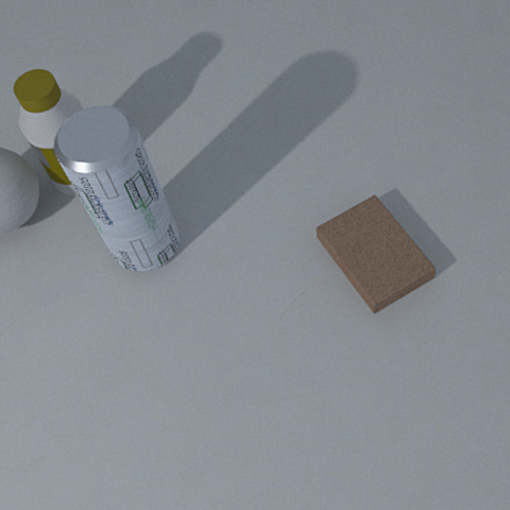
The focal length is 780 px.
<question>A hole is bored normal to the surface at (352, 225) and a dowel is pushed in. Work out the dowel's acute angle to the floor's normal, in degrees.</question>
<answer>0°</answer>
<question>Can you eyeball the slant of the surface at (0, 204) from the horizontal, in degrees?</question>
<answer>63°</answer>
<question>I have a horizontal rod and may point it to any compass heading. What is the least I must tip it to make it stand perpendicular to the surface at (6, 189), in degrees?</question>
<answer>38°</answer>
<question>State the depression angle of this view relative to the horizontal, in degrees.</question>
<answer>59°</answer>
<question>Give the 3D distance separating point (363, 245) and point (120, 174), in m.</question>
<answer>0.183 meters</answer>
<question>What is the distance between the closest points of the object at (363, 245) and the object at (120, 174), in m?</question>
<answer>0.105 meters</answer>
